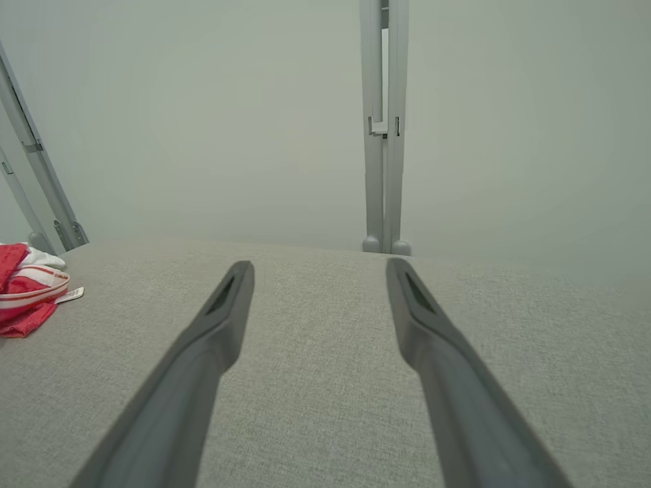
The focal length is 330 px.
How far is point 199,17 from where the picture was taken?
25.67 inches

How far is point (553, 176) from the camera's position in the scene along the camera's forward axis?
59.2cm

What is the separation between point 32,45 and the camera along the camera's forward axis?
796mm

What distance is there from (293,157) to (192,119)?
26.2 cm

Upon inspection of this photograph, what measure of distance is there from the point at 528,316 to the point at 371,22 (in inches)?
20.75

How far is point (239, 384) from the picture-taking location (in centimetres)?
27.4

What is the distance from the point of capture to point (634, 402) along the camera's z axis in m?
0.238

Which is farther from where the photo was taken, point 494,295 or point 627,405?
point 494,295

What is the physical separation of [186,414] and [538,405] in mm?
265

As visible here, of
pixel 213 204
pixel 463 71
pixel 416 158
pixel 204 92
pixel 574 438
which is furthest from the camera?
pixel 213 204

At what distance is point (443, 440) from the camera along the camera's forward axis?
2.68 inches

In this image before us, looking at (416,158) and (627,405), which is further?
(416,158)

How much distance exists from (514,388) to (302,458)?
163 mm

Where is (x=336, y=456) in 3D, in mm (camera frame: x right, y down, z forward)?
(8, 140, 221)

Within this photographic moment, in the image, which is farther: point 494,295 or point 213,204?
point 213,204

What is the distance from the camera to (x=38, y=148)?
0.954 m

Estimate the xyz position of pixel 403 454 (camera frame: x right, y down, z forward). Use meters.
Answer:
(0.051, 0.136, 0.219)

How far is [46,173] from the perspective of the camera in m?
0.986

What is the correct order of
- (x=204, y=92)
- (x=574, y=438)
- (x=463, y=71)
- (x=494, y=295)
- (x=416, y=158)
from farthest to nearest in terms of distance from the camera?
(x=204, y=92) > (x=416, y=158) > (x=463, y=71) > (x=494, y=295) > (x=574, y=438)

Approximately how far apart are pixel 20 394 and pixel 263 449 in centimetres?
24.1

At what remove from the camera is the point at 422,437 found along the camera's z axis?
228 millimetres

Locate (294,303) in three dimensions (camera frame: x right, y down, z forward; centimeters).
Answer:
(-3.3, 6.5, 36.2)
